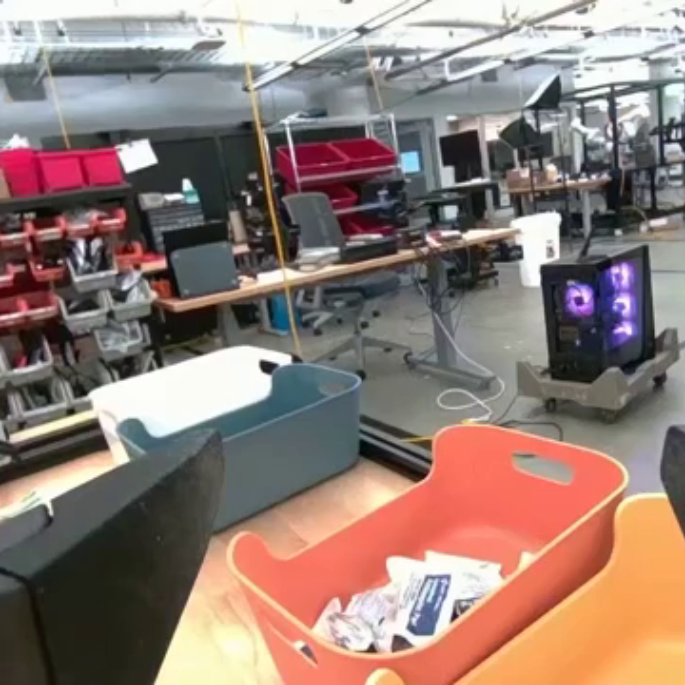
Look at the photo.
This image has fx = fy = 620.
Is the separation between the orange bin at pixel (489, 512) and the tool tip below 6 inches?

No.

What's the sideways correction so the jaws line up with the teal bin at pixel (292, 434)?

3.4 inches to the left.

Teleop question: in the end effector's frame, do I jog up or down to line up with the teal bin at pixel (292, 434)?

Down.

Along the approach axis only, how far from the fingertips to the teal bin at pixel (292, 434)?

14.5 inches.

